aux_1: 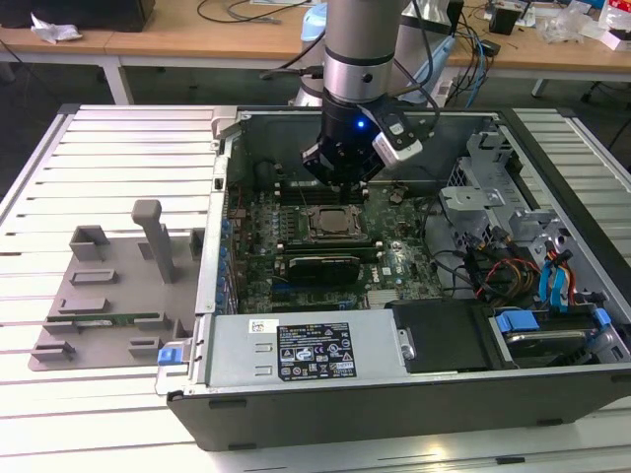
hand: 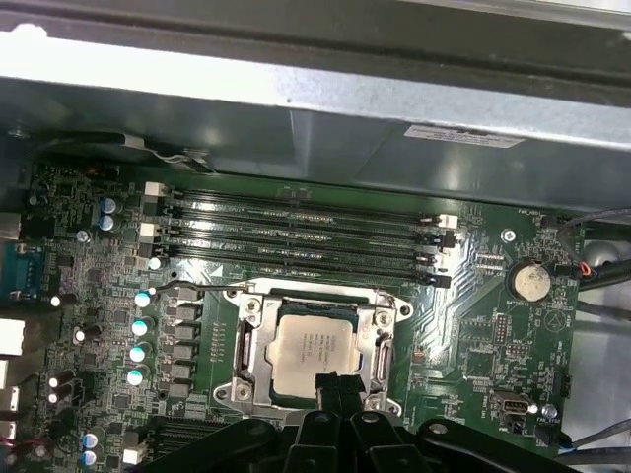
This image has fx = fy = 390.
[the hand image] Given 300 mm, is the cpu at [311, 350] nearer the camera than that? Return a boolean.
True
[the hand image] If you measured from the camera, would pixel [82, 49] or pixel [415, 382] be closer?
Pixel [82, 49].
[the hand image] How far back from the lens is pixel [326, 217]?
213 mm.
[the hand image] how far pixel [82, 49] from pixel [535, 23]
73 mm.
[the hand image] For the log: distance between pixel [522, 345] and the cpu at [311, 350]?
120 mm.
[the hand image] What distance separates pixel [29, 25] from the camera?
61 mm.
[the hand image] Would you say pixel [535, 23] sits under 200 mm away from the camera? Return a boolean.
True
